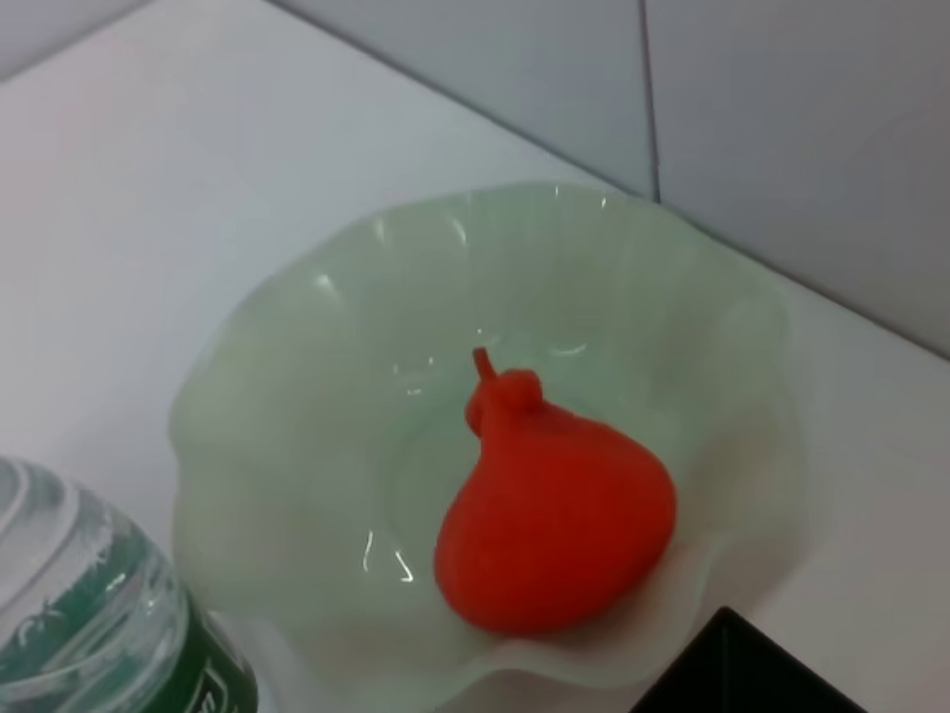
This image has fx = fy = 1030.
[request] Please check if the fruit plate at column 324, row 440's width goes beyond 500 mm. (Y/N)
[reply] N
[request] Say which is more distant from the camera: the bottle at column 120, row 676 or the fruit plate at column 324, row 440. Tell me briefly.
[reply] I think the fruit plate.
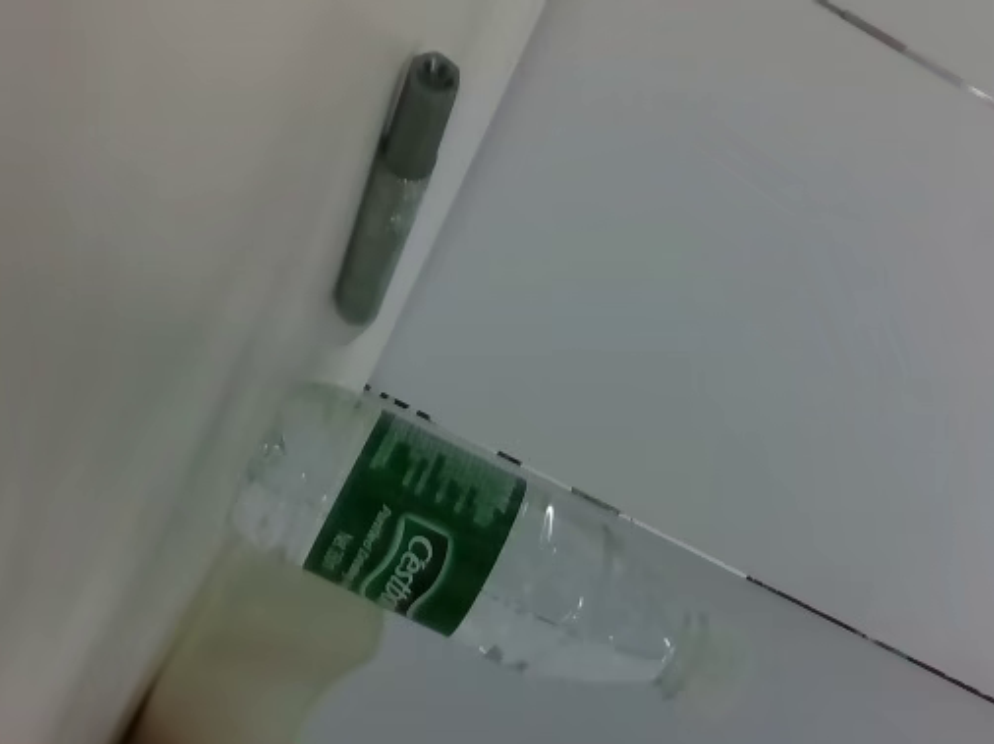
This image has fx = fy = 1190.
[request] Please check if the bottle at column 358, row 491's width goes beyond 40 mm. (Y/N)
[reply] Y
